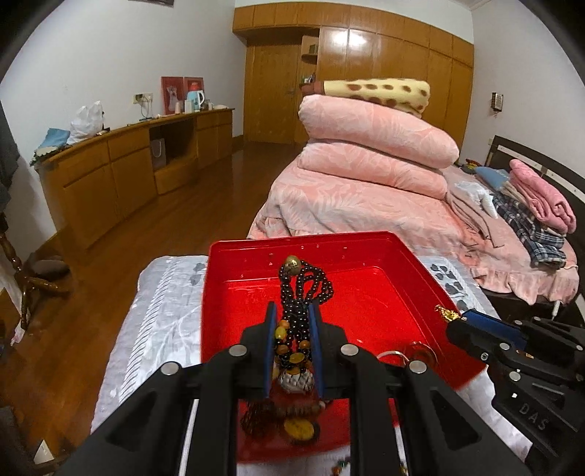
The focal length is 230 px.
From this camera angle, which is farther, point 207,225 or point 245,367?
point 207,225

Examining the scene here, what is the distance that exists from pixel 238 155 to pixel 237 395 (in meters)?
2.939

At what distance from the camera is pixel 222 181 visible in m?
1.886

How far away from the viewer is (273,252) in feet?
0.913

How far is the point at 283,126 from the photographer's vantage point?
10.815 ft

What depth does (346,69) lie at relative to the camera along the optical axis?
2215mm

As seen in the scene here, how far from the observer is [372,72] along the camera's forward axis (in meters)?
2.154

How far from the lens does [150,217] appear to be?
1.312m

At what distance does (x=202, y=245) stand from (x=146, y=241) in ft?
1.214

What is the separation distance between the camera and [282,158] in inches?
102.47

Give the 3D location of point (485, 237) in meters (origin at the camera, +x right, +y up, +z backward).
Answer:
(0.705, 0.045, -0.596)

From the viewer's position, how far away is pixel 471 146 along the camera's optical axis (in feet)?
6.901

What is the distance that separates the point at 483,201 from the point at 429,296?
0.949m

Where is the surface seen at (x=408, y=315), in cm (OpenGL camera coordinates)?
(15.5, -8.7, -26.3)

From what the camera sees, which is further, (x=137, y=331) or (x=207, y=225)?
(x=207, y=225)

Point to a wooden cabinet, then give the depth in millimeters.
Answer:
(128, 164), 1116 millimeters

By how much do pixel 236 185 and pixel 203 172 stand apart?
0.561 m

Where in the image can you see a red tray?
(365, 256)

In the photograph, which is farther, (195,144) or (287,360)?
(195,144)
